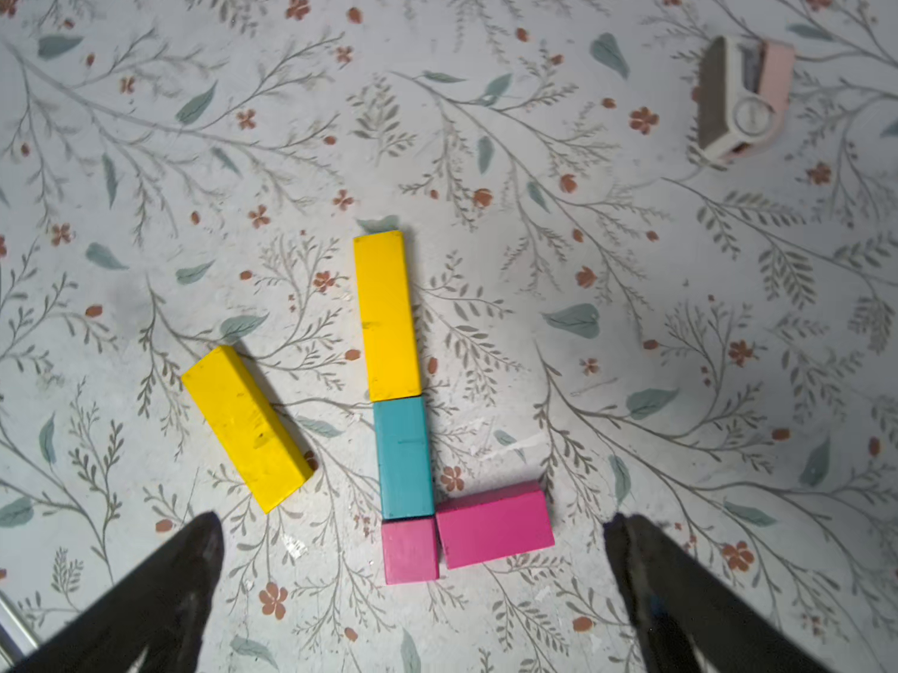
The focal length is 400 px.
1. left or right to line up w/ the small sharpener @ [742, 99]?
right
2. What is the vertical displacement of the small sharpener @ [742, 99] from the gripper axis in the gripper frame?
8.6 centimetres up
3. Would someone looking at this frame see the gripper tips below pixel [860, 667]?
no
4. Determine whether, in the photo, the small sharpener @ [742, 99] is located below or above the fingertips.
above
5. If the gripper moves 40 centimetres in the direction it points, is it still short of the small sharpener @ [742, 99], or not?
no
